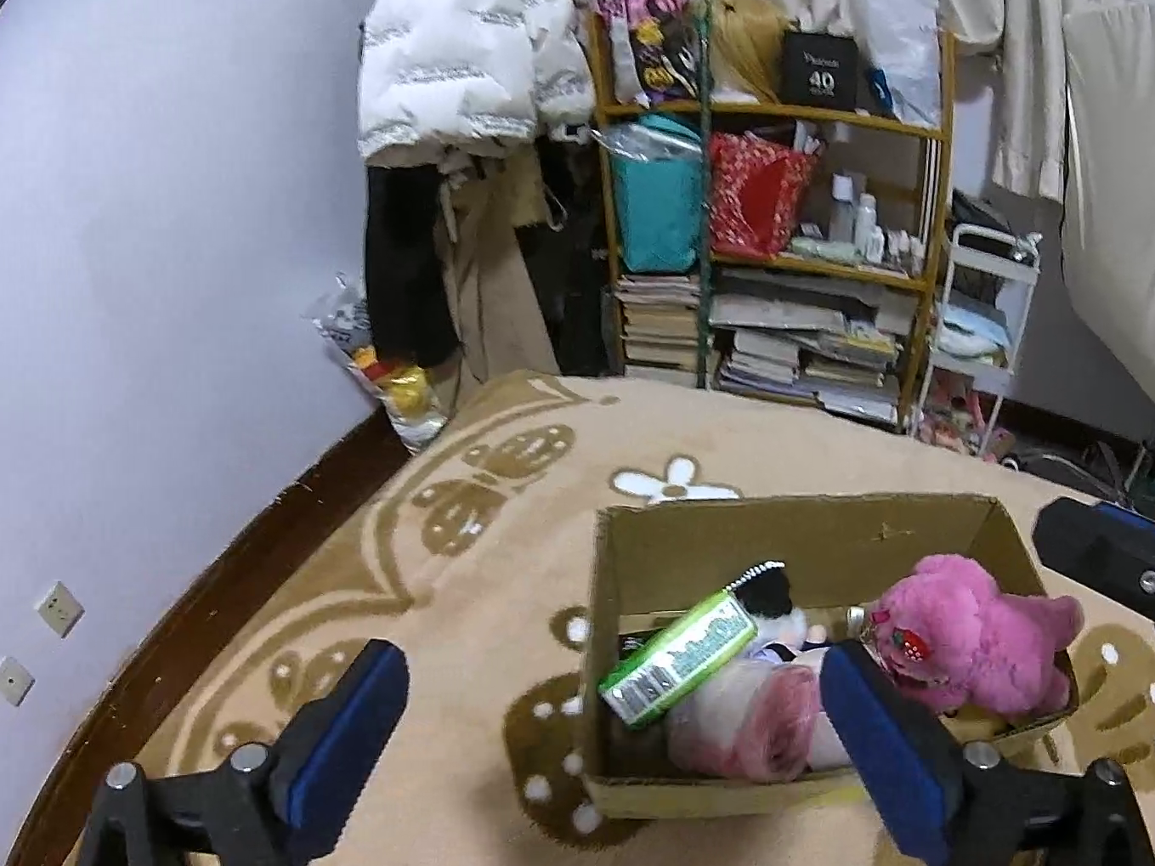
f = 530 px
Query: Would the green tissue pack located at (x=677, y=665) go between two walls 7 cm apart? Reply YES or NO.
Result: YES.
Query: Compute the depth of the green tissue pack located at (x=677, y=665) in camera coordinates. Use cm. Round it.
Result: 24 cm.
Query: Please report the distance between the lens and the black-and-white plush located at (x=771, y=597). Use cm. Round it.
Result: 29 cm.
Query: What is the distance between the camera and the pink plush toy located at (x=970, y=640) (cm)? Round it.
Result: 18 cm.
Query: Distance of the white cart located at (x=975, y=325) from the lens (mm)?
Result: 847 mm.
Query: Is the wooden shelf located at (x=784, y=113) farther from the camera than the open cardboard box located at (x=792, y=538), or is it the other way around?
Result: The wooden shelf.
